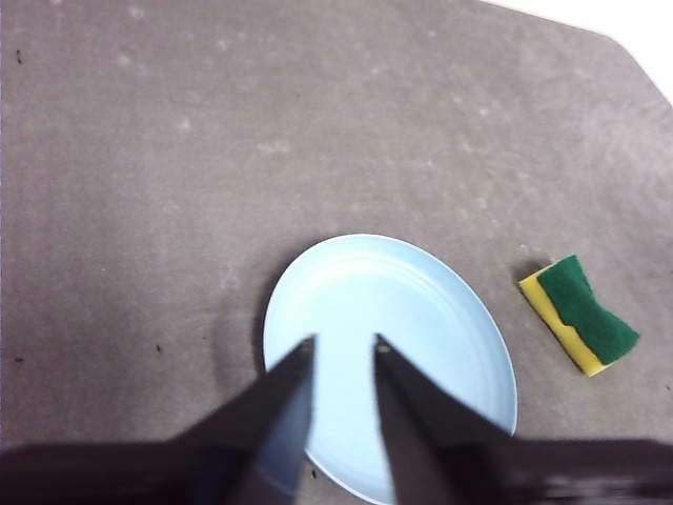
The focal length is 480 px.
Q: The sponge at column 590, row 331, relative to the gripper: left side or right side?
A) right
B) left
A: A
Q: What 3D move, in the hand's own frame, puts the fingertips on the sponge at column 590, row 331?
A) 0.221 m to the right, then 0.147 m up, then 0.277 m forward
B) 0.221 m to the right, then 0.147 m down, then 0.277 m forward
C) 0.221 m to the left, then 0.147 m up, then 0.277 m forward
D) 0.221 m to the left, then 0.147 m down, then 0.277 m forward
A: B
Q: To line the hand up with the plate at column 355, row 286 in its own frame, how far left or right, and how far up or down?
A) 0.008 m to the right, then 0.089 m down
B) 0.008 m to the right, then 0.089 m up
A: A
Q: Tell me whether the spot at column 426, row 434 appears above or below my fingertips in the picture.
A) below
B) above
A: A
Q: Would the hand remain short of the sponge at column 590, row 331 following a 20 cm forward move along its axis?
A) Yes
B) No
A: A
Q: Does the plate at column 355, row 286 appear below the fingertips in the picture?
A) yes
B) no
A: B
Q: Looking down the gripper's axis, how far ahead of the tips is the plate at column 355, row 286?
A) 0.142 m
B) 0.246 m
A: B
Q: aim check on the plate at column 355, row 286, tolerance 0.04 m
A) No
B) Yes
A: A
